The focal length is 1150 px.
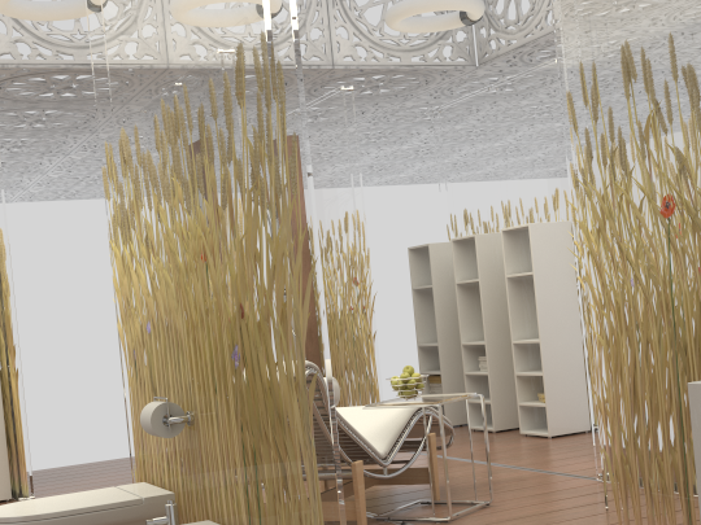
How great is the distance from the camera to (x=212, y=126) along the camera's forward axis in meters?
3.26

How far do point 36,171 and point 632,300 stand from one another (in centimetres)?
963

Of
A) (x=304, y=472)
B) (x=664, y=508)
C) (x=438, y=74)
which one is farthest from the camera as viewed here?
(x=438, y=74)

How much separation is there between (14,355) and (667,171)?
489 centimetres

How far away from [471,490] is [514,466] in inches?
31.6

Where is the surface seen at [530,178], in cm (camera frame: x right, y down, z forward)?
(131, -61, 842)

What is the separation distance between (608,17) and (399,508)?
276 cm

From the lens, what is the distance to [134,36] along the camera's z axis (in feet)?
12.8

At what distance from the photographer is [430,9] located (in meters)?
7.99

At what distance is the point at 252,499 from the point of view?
10.4 feet

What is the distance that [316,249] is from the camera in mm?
2853

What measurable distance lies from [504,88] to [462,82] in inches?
38.2

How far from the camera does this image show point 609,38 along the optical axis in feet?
11.9

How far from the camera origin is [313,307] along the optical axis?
288 centimetres

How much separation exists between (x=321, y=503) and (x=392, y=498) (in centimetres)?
312

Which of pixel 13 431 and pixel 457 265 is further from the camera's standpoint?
pixel 457 265

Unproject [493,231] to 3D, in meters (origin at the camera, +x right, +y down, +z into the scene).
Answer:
(1.11, -0.24, 8.91)

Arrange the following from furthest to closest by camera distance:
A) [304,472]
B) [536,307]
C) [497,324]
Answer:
[497,324] → [536,307] → [304,472]

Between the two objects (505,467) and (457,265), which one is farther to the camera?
(457,265)

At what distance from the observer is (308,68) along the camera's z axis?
848 cm

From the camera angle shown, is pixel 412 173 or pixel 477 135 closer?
pixel 477 135

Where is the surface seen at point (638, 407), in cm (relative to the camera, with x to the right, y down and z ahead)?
(90, 46, 359)

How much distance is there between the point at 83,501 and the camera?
388 cm
